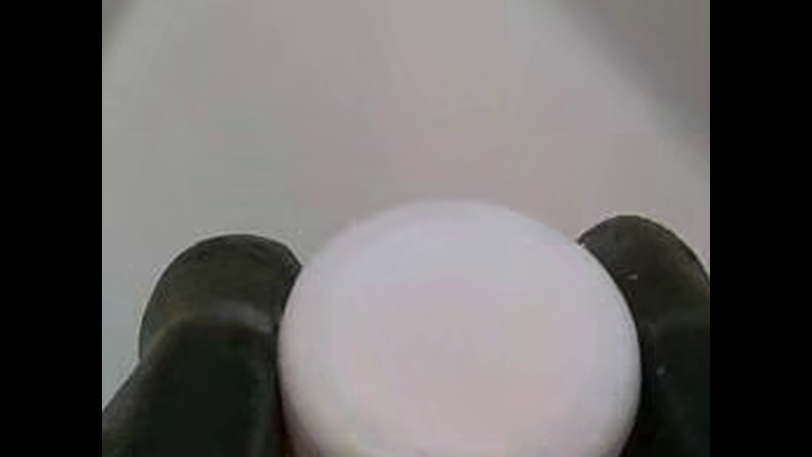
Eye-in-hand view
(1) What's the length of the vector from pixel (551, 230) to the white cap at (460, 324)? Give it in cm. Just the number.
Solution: 1.3
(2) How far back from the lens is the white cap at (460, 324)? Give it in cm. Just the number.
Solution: 7.2
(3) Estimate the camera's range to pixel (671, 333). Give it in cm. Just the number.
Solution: 7.2
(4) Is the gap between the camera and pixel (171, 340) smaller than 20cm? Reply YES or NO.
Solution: YES
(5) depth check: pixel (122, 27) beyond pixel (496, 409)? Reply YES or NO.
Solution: YES
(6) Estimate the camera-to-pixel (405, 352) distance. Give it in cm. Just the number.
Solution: 7.1
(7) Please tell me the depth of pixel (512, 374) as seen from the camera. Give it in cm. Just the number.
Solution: 7.0
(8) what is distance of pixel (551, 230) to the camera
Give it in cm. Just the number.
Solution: 8.0
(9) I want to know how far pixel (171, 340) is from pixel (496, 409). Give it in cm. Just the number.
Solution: 2.5
